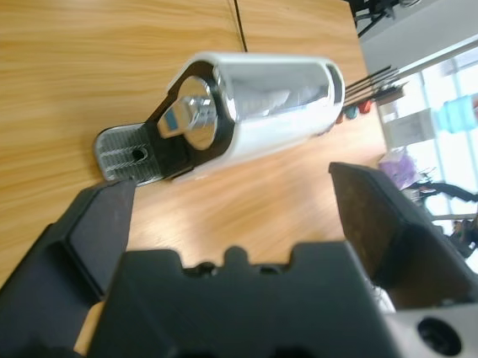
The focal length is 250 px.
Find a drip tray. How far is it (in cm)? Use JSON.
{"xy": [123, 148], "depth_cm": 33.8}
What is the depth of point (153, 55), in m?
0.407
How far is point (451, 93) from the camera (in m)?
1.433
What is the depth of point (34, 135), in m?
0.302
